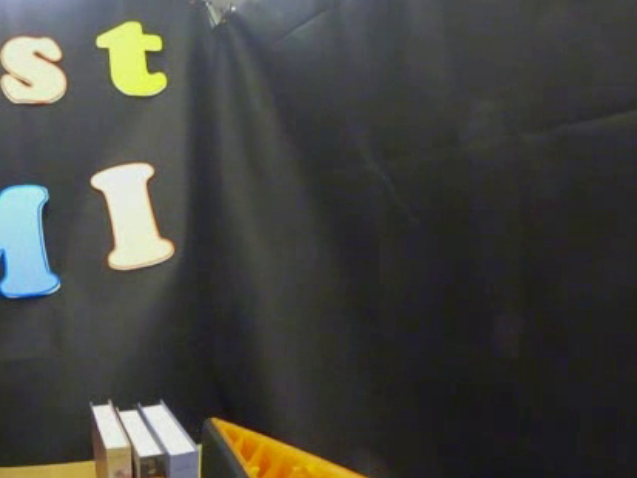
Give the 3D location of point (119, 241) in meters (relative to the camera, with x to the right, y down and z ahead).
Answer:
(-0.438, 0.008, 1.024)

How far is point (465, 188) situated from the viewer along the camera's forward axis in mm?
713

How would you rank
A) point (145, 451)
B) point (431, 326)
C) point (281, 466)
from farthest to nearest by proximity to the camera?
point (431, 326)
point (145, 451)
point (281, 466)

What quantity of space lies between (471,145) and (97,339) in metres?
0.840

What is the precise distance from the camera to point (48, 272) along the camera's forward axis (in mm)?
914

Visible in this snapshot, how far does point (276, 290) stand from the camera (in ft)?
3.523

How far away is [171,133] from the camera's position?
45.82 inches

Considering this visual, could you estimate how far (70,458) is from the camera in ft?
2.887

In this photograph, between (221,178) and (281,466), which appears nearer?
(281,466)

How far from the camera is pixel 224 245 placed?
1.114 m

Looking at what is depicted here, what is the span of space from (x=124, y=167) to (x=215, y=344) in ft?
1.710

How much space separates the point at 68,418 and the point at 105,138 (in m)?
0.742

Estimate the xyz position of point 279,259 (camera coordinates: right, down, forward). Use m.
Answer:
(-0.084, 0.050, 1.076)

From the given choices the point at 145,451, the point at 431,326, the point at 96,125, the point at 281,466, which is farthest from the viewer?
the point at 96,125

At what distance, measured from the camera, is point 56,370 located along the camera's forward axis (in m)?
0.892

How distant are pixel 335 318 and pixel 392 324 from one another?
14.7cm

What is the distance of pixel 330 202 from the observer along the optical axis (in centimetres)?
96.1

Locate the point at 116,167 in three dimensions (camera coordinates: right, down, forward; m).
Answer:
(-0.461, -0.190, 1.054)

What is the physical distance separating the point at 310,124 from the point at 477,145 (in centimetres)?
42.1

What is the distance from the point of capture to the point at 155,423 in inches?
20.36

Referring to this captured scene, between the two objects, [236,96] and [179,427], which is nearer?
[179,427]

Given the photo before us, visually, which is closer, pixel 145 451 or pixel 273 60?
pixel 145 451

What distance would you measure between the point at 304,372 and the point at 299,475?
0.906 meters
